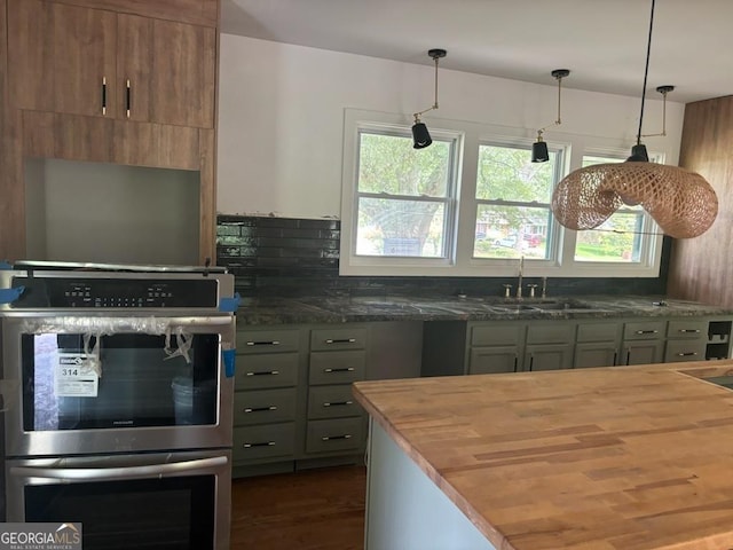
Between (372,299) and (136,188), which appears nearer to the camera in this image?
(136,188)

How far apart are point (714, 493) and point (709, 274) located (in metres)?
3.68

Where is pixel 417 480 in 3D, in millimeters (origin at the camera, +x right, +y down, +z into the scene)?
(139, 560, 1448)

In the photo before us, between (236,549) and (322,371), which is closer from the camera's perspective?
(236,549)

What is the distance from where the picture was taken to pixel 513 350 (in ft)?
10.8

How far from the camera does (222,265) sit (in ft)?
10.7

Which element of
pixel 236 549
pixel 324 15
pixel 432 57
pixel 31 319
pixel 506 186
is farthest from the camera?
pixel 506 186

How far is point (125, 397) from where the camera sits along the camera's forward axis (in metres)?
1.93

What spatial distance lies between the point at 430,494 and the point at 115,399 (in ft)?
3.95

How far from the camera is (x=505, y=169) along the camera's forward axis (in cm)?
398

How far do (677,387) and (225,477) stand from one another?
166 cm

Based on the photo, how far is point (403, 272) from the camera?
3703 mm

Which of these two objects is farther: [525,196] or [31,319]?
[525,196]

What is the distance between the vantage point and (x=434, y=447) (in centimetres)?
127

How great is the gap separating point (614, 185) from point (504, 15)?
1320 mm

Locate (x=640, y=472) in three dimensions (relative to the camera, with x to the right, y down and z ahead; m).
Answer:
(0.61, 0.44, 1.19)

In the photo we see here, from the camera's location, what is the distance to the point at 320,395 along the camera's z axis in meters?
2.95

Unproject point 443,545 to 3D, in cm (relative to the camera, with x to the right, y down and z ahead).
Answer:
(19, 67, 132)

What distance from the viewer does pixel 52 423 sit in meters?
1.86

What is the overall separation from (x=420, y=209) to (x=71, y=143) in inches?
87.4

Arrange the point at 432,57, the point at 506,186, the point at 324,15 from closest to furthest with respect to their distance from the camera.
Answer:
the point at 324,15 < the point at 432,57 < the point at 506,186

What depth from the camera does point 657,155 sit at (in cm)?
438

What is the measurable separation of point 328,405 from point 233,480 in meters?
0.64
